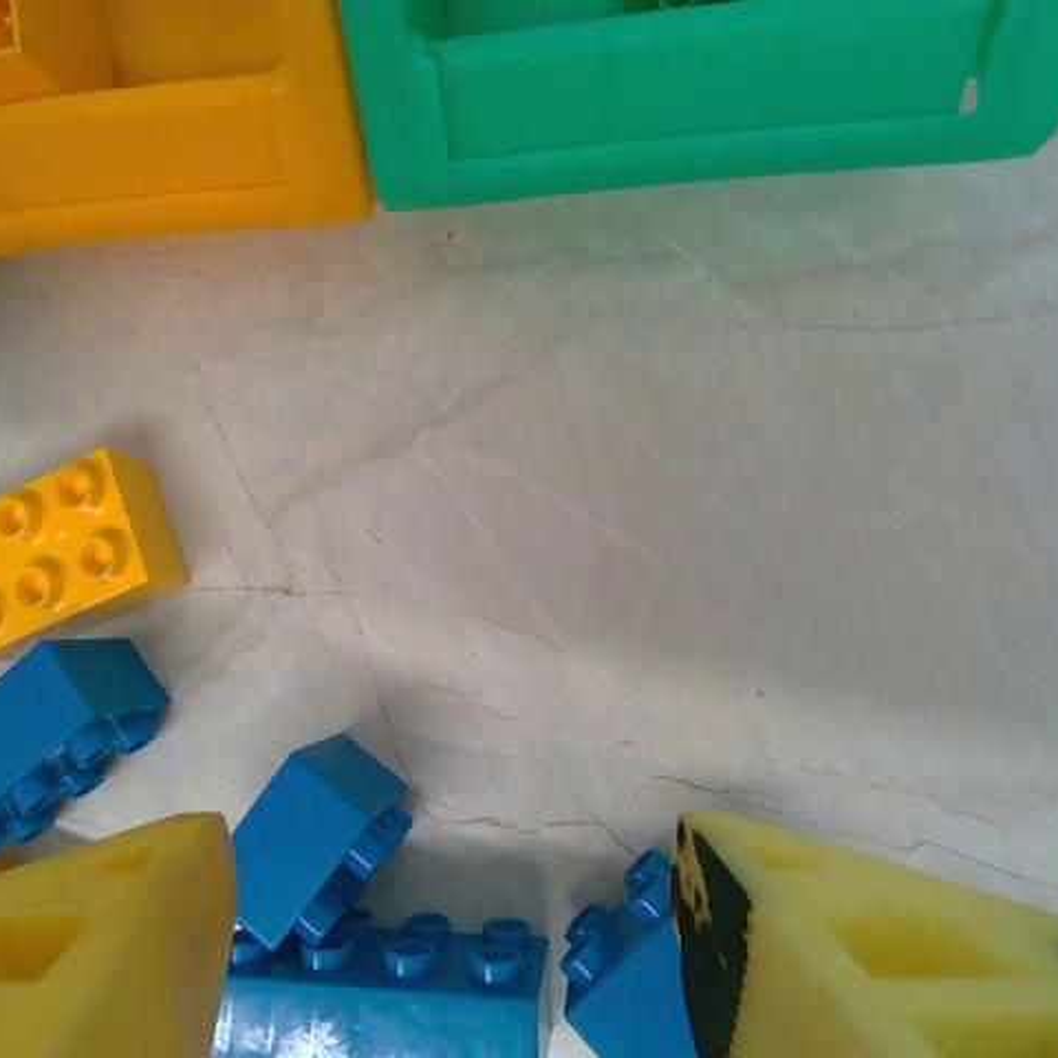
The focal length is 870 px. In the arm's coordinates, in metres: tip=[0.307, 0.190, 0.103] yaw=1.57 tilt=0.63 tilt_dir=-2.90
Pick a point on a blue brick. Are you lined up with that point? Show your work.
Blue brick: pixel (322, 827)
Where the gripper would land if lowered vertically: (524, 765)
Gap right in the picture ~ -0.034 m
Gap up in the picture ~ -0.008 m
Picture right, in the arm's axes = (cos(yaw), sin(yaw)) = (cos(1.57), sin(1.57)) = (0.001, 1.000)
Picture up, in the arm's axes = (-sin(yaw), cos(yaw)) = (-1.000, 0.001)
Move = gap right * picture right + gap up * picture up = -0.034 * (0.001, 1.000) + (-0.008) * (-1.000, 0.001) = (0.008, -0.034) m
Goal = tip + move = (0.307, 0.190) + (0.008, -0.034) = (0.315, 0.156) m
Distance to move = sqrt(0.008**2 + (-0.034)**2) = 0.035 m
Lined up (within 0.02 m)? 0.035 >= 0.02, so no
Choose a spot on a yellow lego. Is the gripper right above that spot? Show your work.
Yellow lego: pixel (78, 545)
Where the gripper would land if lowered vertically: (524, 765)
Gap right in the picture ~ -0.092 m
Gap up in the picture ~ 0.046 m
Picture right, in the arm's axes = (cos(yaw), sin(yaw)) = (cos(1.57), sin(1.57)) = (0.001, 1.000)
Picture up, in the arm's axes = (-sin(yaw), cos(yaw)) = (-1.000, 0.001)
Move = gap right * picture right + gap up * picture up = -0.092 * (0.001, 1.000) + 0.046 * (-1.000, 0.001) = (-0.046, -0.092) m
Goal = tip + move = (0.307, 0.190) + (-0.046, -0.092) = (0.261, 0.098) m
Distance to move = sqrt((-0.046)**2 + (-0.092)**2) = 0.103 m
Lined up (within 0.02 m)? 0.103 >= 0.02, so no
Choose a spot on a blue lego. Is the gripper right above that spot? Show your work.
Blue lego: pixel (34, 743)
Where the gripper would land if lowered vertically: (524, 765)
Gap right in the picture ~ -0.094 m
Gap up in the picture ~ 0.006 m
Picture right, in the arm's axes = (cos(yaw), sin(yaw)) = (cos(1.57), sin(1.57)) = (0.001, 1.000)
Picture up, in the arm's axes = (-sin(yaw), cos(yaw)) = (-1.000, 0.001)
Move = gap right * picture right + gap up * picture up = -0.094 * (0.001, 1.000) + 0.006 * (-1.000, 0.001) = (-0.006, -0.094) m
Goal = tip + move = (0.307, 0.190) + (-0.006, -0.094) = (0.301, 0.096) m
Distance to move = sqrt((-0.006)**2 + (-0.094)**2) = 0.094 m
Lined up (within 0.02 m)? 0.094 >= 0.02, so no
